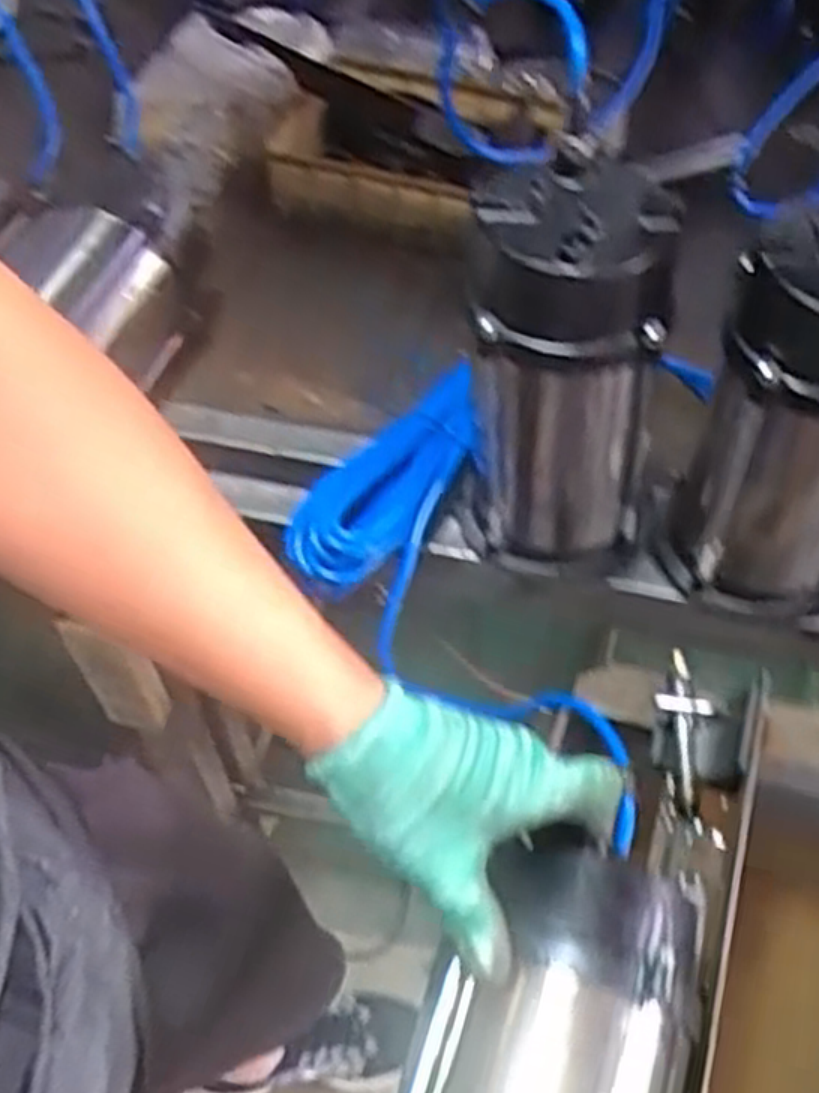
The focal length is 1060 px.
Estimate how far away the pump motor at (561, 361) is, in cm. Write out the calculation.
Opposite edges: (570, 160), (570, 567)
Physical span ≈ 26.2 cm
Apparent span = 567 − 160 = 407 px
Distance from the camera = focal length × physical span ÷ apparent span = 1060 × 26.2 ÷ 407 = 68.2 cm
